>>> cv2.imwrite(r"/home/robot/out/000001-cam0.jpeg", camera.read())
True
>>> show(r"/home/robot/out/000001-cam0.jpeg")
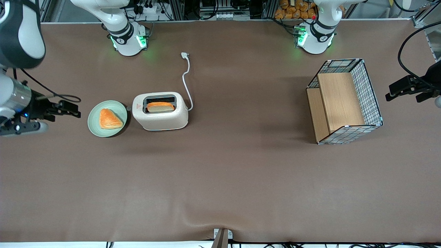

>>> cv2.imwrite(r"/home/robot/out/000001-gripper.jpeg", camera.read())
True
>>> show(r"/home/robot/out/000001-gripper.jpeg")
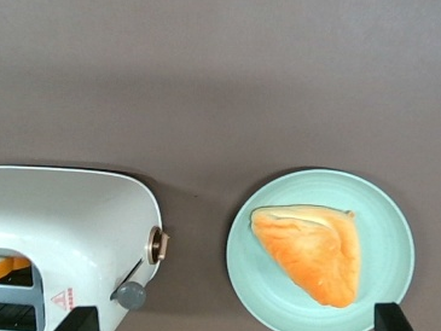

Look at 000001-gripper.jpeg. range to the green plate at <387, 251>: 50.6 centimeters
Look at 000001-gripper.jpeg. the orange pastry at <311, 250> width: 9.5 centimeters
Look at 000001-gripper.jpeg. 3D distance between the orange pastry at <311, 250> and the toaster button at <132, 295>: 17.9 centimeters
